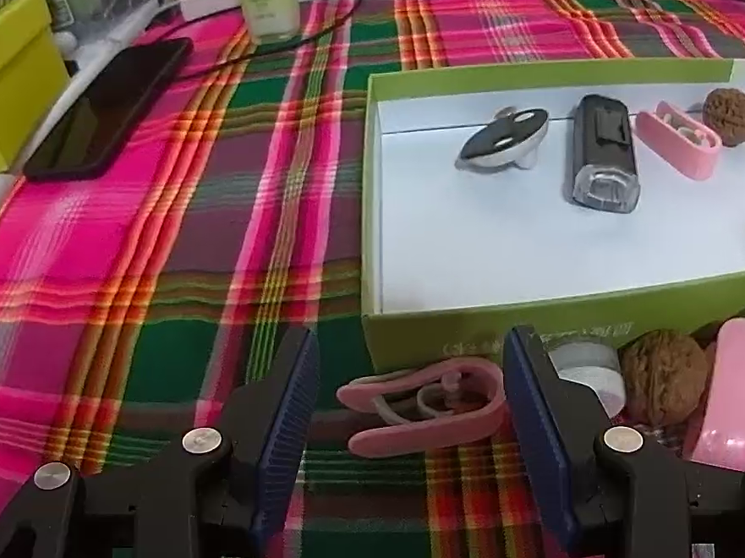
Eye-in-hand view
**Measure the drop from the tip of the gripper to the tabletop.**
The tips are 38 millimeters up.

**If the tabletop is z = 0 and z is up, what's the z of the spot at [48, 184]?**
Its height is 0 millimeters.

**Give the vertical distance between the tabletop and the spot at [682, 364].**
It's 22 millimeters up.

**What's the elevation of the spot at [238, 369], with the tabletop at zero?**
It's 0 millimeters up.

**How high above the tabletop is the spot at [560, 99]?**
Its height is 15 millimeters.

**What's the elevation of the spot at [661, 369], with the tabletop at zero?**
It's 21 millimeters up.

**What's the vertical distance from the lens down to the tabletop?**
The camera is at 150 millimeters.

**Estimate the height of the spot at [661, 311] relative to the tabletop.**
Its height is 28 millimeters.

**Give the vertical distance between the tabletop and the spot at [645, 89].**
Its height is 19 millimeters.

